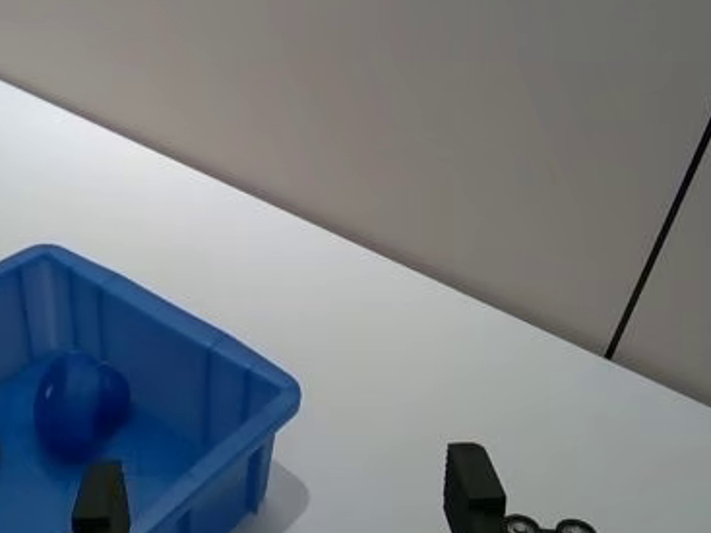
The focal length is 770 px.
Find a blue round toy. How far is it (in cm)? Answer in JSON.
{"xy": [84, 394], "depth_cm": 37.9}
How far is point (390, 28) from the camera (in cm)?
49.6
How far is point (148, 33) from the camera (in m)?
0.628
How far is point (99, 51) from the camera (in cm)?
67.2
